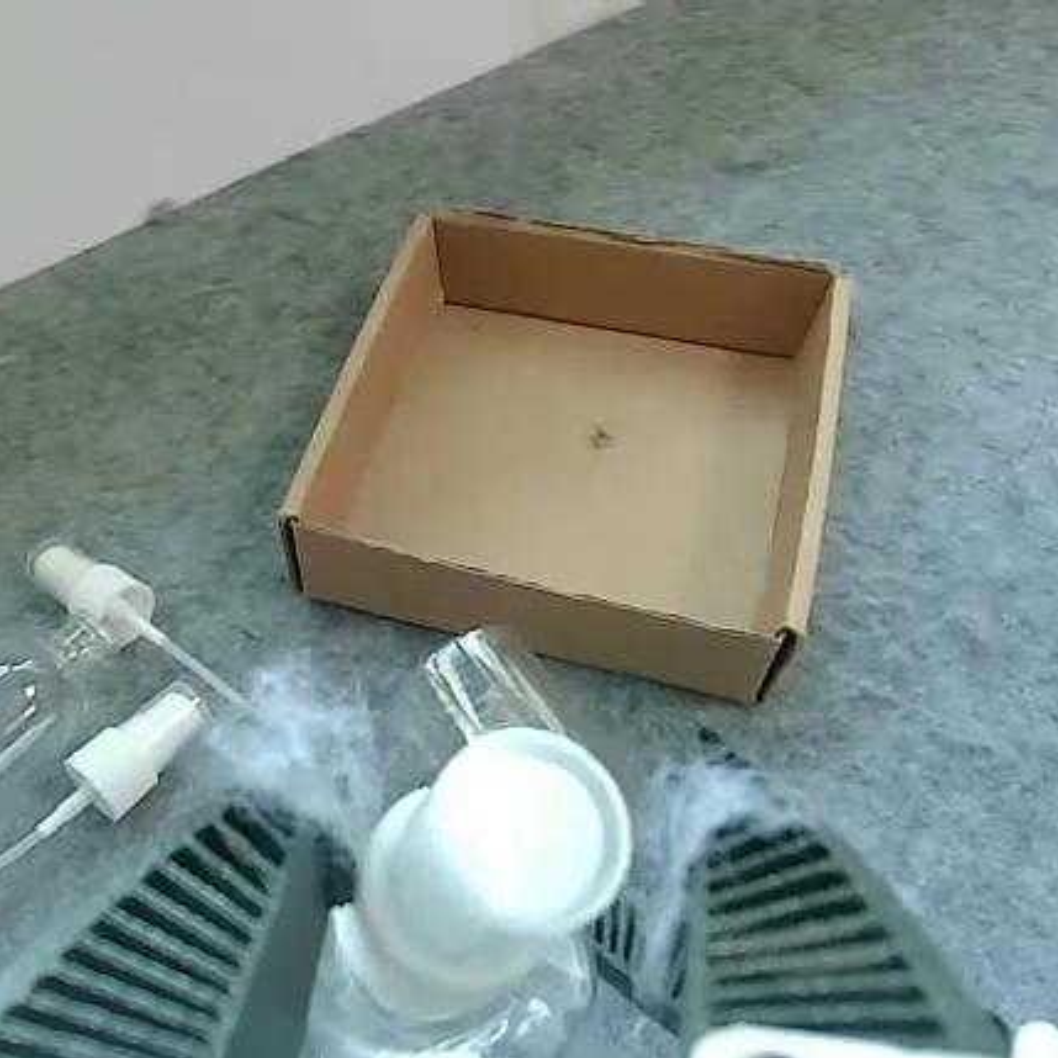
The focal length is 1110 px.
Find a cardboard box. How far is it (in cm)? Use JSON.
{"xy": [588, 472], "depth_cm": 38.9}
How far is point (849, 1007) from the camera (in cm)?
8.7
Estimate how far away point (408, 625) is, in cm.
36.0
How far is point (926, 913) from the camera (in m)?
0.30
